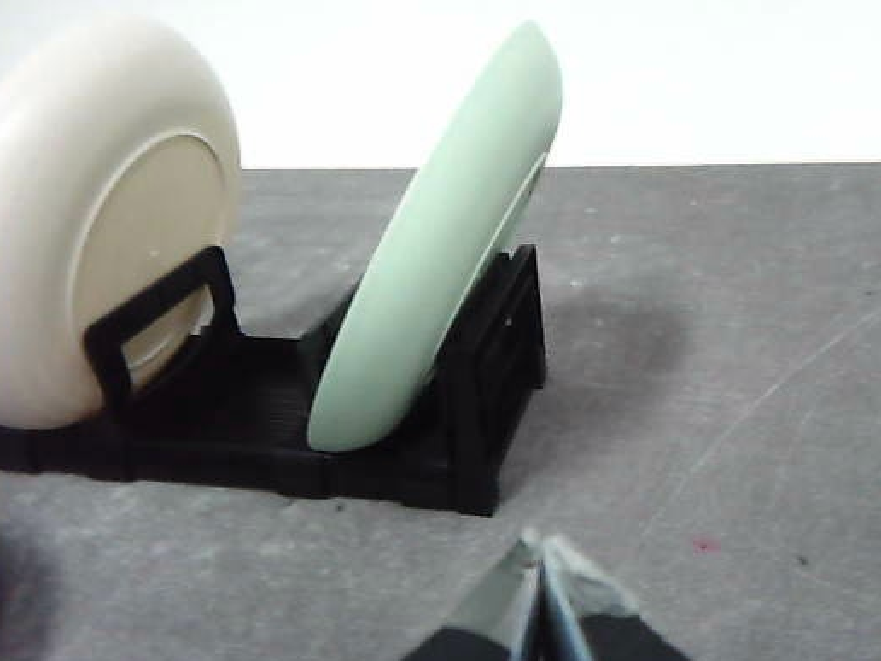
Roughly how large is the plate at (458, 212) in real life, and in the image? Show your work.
Physical size ≈ 17.2 cm
Edges: (327, 450), (550, 48)
Size in the image = √((550 - 327)² + (450 - 48)²) = 460 px
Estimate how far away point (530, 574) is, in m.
0.11
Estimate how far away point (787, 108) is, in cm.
68.8
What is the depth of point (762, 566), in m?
0.29
